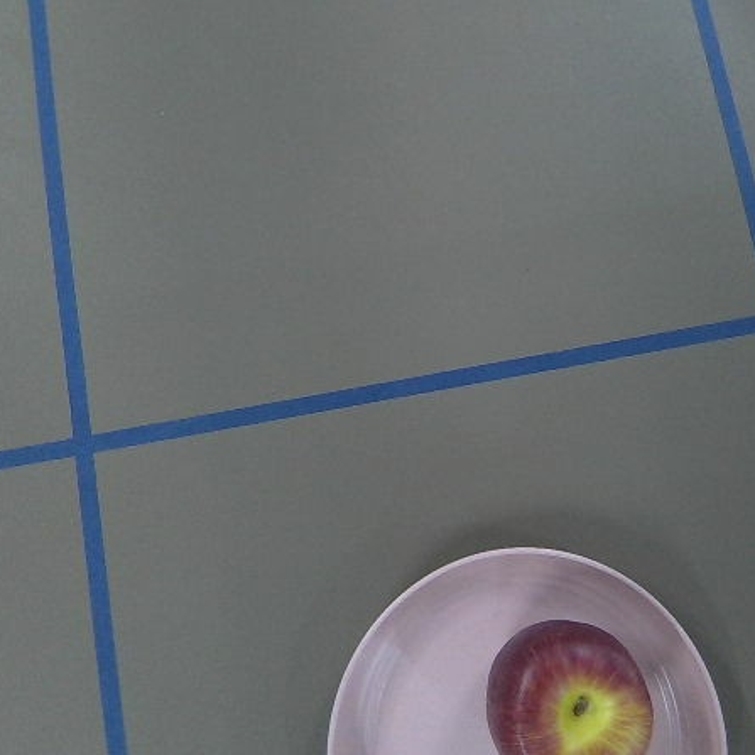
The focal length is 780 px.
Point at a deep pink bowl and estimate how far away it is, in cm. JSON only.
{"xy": [411, 688], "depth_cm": 41.2}
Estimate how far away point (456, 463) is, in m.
0.439
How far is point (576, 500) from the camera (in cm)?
43.7
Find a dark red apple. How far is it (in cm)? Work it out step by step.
Location: (566, 695)
Opposite edges: (487, 687), (646, 687)
Apparent size = 646 − 487 = 159 px
Real size ≈ 7.3 cm
Depth = focal length × real size ÷ apparent size = 780 × 7.3 ÷ 159 = 35.8 cm
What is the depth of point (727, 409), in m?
0.448
